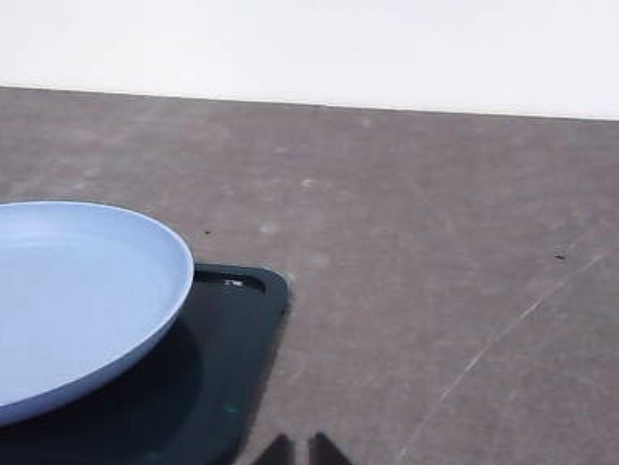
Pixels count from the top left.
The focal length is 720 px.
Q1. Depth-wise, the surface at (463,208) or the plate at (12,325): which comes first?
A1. That's the plate at (12,325).

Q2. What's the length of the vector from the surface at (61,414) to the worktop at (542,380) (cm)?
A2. It comes to 22.4 centimeters.

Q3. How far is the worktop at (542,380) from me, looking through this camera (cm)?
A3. The depth is 35.0 centimeters.

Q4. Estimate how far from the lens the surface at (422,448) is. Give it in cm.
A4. Depth: 30.6 centimeters.

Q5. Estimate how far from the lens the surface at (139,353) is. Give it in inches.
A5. Roughly 12.1 inches from the viewpoint.

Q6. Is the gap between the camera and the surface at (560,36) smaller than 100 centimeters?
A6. Yes

